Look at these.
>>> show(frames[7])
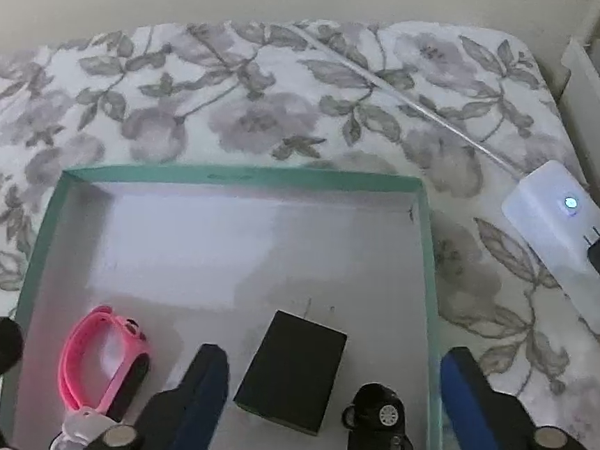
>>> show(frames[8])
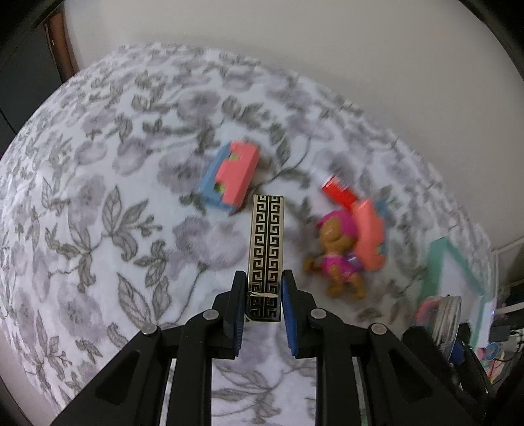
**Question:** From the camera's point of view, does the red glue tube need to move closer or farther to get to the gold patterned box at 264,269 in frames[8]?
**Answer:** Closer

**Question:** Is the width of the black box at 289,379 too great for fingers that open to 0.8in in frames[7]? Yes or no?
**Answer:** Yes

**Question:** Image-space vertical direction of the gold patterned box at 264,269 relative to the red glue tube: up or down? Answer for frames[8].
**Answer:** Down

